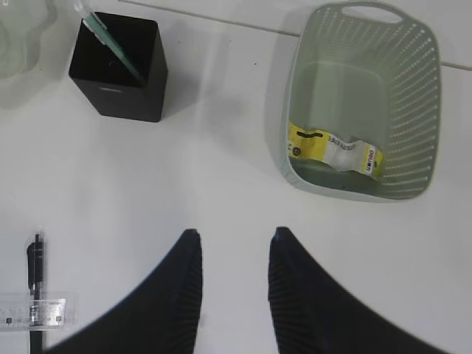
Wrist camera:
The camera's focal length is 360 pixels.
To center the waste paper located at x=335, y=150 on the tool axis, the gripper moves 5.1 inches right and 3.7 inches down.
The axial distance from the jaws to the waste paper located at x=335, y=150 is 11.9 inches.
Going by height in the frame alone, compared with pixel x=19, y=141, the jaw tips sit lower.
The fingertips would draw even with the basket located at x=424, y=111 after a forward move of 11.0 inches.
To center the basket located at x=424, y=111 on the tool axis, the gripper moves 8.4 inches right and 1.6 inches down.
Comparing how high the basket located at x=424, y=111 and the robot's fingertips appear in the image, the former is higher.
